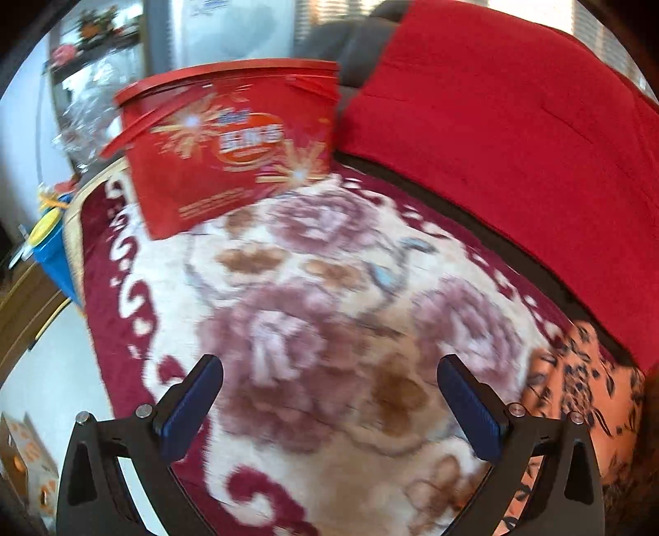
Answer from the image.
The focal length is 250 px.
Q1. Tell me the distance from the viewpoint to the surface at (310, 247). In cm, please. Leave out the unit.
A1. 27.1

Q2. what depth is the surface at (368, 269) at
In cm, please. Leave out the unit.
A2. 25.3

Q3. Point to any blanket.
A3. (309, 309)

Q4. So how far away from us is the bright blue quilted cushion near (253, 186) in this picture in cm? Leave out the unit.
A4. bright blue quilted cushion not visible

